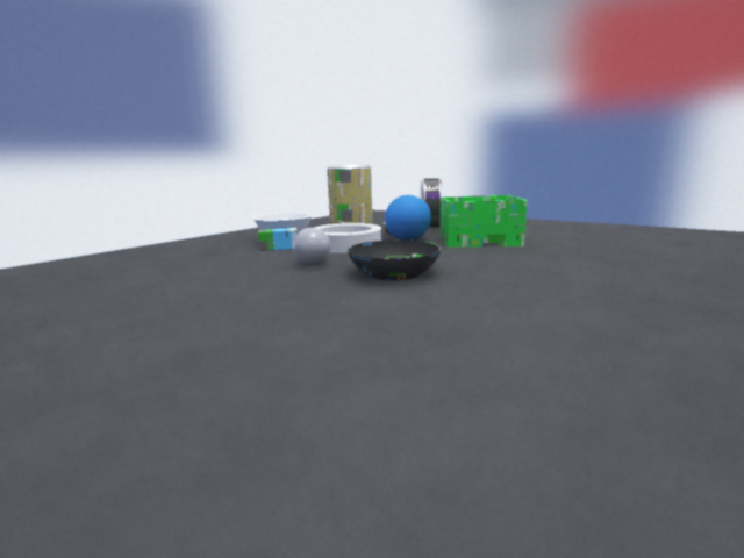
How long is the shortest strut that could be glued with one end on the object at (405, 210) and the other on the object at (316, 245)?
127 mm
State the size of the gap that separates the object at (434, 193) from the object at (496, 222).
53 mm
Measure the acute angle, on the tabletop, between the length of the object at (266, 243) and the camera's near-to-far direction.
79 degrees
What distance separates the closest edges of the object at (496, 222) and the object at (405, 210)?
19 mm
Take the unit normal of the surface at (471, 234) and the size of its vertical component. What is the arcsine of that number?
0 degrees
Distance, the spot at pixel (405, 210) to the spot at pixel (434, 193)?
134 mm
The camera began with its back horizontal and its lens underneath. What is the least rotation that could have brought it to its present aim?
74 degrees
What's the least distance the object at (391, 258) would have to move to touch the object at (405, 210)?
105 mm
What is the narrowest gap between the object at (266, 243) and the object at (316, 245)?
80 mm
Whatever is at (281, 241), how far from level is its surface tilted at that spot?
90 degrees
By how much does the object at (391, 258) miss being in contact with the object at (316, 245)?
34 mm
